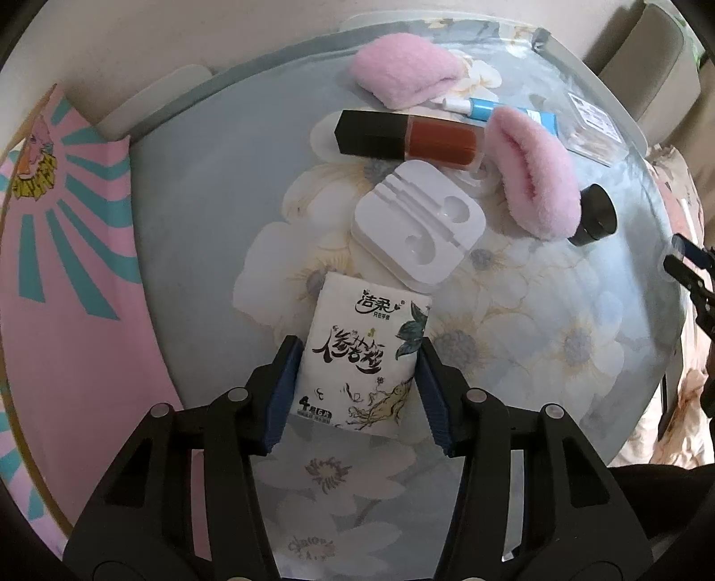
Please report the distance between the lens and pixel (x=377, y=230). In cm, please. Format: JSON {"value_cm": 14}
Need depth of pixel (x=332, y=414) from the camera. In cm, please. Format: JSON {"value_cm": 10}
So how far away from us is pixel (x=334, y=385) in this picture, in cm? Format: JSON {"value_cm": 10}
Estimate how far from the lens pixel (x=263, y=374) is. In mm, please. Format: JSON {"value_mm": 85}
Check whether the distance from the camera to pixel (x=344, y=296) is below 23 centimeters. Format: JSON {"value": true}
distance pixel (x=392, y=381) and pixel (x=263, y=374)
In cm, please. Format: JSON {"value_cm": 5}
